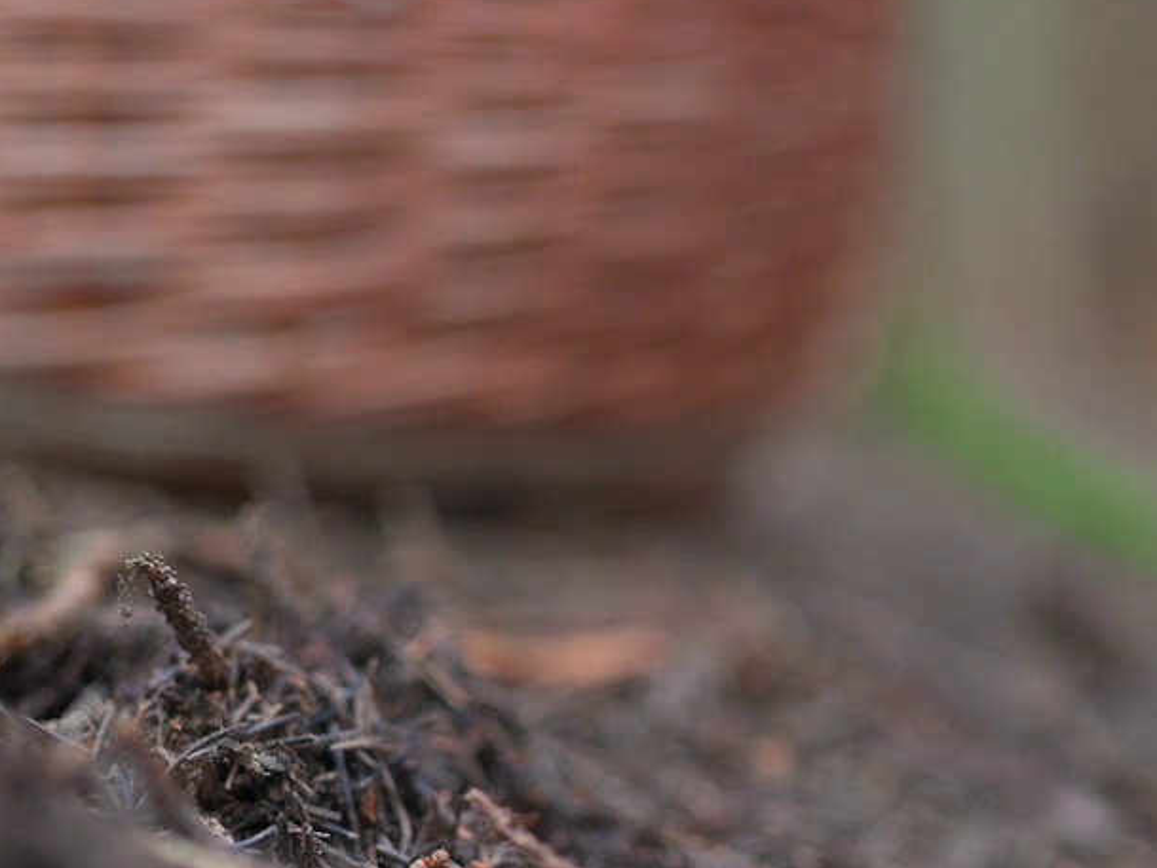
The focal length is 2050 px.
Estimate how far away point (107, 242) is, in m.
0.50
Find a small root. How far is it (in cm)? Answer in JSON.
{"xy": [16, 622], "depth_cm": 33.6}
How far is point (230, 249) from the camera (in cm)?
50.6
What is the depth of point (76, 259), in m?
0.50
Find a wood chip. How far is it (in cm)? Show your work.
Pixel: (565, 656)
Opposite edges: (460, 656), (667, 654)
Span in the image = √((667 - 460)² + (656 - 654)²) = 207 px
Actual span ≈ 4.8 cm
Distance = focal length · actual span / span in the image = 2050 · 4.8 / 207 = 47.5 cm
